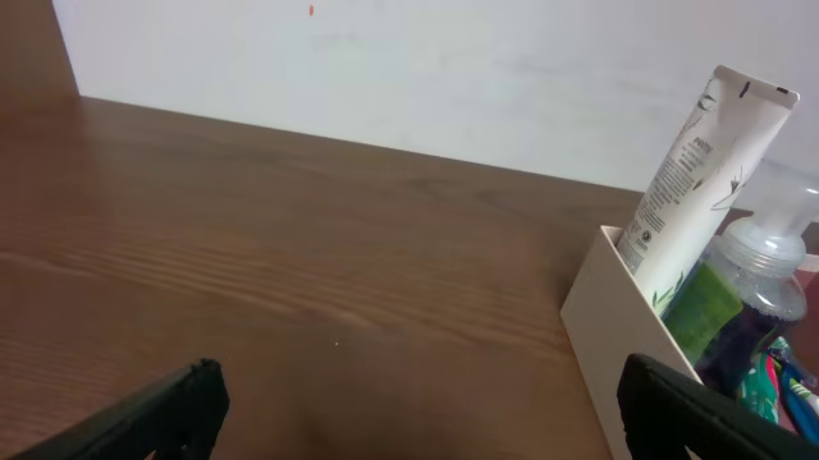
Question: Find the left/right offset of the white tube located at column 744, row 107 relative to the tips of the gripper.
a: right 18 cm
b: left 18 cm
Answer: a: right 18 cm

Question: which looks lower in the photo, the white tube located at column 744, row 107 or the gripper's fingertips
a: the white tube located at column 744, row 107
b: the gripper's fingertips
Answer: b: the gripper's fingertips

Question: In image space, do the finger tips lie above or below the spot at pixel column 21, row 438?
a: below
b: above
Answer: b: above

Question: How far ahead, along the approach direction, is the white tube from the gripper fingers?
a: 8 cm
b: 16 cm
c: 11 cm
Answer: b: 16 cm

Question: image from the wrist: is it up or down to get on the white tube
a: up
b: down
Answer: a: up

